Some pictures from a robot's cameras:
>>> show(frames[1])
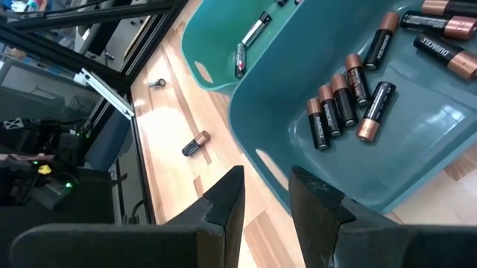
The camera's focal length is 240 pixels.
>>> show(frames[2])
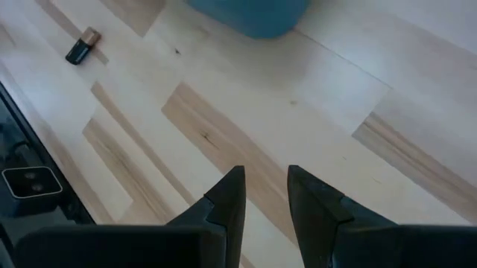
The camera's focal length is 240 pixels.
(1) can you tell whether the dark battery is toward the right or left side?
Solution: Left
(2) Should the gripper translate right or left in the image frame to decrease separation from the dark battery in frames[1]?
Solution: Right
